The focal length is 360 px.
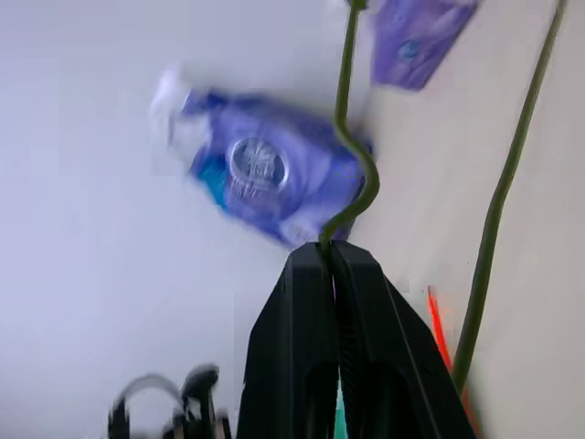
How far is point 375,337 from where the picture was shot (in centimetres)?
6.2

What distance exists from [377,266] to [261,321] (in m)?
0.027

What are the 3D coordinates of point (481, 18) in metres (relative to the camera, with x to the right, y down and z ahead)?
(0.160, -0.168, 0.302)

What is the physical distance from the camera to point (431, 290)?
0.283 meters

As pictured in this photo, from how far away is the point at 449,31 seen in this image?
0.350 metres

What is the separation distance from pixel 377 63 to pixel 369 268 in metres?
0.399

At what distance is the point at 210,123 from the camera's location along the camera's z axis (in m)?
0.709

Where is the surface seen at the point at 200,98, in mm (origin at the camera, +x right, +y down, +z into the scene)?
(-170, -231, 690)

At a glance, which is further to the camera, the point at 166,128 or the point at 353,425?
the point at 166,128

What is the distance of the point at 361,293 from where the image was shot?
6.9cm

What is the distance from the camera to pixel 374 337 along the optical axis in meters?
0.062

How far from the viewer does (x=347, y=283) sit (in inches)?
2.83

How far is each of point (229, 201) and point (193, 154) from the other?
0.419ft

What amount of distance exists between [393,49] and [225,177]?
0.415m

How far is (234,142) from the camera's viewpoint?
2.181 ft

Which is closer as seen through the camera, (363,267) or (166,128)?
(363,267)

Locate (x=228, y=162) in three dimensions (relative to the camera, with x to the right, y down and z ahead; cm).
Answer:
(-11.6, -10.9, 69.2)

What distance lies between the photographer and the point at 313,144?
1.917 feet

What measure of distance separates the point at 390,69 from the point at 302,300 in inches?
16.09

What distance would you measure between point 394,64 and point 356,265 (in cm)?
39.2
